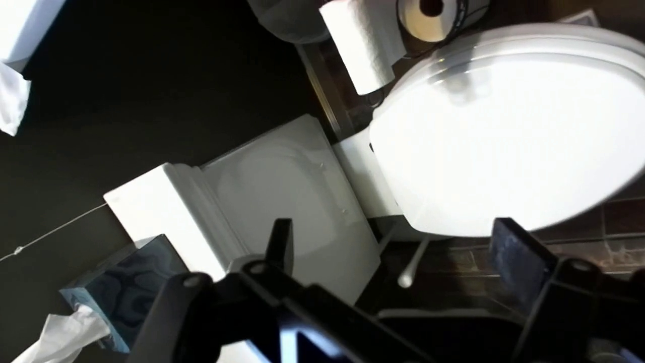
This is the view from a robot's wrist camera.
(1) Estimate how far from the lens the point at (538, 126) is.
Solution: 590 millimeters
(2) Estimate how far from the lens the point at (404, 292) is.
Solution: 1056 millimeters
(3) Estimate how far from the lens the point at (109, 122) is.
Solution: 680 millimeters
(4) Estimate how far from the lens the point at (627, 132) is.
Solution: 535 millimeters
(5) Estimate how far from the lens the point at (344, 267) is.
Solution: 817 millimeters
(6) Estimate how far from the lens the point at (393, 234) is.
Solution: 1007 millimeters
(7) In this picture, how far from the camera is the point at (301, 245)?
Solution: 718 millimeters
